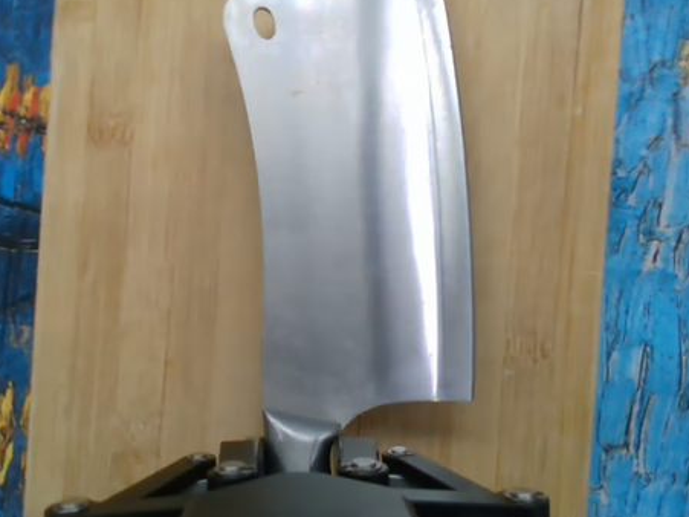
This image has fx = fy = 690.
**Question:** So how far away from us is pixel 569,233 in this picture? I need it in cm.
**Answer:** 28.8 centimeters

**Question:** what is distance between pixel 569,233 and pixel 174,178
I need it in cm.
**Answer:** 16.4 centimeters

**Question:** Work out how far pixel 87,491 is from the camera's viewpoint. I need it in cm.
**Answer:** 28.4 centimeters

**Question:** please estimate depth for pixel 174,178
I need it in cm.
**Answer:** 28.6 centimeters

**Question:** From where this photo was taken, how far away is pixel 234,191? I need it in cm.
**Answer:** 28.5 centimeters

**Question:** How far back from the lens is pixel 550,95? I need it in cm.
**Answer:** 28.7 centimeters

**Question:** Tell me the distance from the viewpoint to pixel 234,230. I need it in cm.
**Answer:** 28.5 centimeters

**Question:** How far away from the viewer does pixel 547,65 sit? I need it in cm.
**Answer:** 28.7 centimeters

